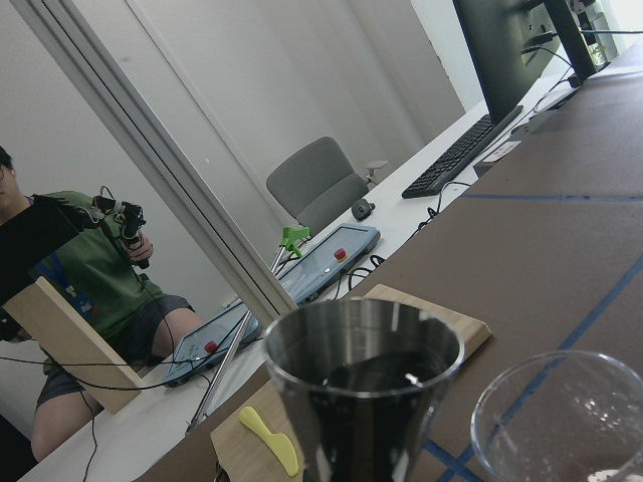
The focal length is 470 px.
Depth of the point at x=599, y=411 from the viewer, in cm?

18.6 cm

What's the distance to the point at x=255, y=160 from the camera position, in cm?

272.3 cm

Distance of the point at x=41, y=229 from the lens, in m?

1.138 m

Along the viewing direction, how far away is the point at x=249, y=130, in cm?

269.5 cm

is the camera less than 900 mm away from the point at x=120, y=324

no

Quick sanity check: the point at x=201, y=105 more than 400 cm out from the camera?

no

